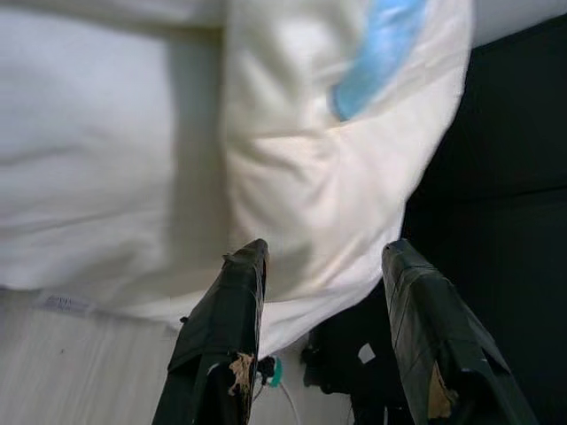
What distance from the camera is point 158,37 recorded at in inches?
4.40

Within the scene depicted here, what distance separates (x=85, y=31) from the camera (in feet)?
0.329

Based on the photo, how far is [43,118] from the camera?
0.358 ft

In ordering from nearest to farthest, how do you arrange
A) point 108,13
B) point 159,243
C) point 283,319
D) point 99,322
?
point 108,13, point 159,243, point 283,319, point 99,322

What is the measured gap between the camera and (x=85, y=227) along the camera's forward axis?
0.159m

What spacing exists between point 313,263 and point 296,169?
4.7 centimetres

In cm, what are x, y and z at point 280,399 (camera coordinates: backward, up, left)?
(-89.6, -48.2, 0.8)

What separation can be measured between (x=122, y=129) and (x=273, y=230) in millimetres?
66

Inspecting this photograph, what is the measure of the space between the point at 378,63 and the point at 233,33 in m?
0.052

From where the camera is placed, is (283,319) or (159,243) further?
(283,319)

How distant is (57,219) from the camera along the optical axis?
149 millimetres

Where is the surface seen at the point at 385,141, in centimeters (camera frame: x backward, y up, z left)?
(-19.9, 3.7, -5.7)

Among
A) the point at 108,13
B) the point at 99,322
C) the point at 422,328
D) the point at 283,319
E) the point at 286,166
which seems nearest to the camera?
the point at 422,328

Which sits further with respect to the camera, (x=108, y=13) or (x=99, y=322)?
(x=99, y=322)

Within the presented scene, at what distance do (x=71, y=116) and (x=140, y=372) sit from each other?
611 millimetres

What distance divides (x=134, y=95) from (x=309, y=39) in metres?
0.060

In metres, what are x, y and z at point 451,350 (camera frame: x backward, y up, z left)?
(-0.065, -0.026, -0.031)

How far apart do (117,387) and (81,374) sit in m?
0.068

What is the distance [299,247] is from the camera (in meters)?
0.147

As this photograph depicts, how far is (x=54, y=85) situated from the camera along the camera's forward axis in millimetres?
104

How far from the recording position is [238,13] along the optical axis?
0.362 ft

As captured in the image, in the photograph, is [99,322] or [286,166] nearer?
[286,166]

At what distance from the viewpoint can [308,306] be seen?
0.984ft
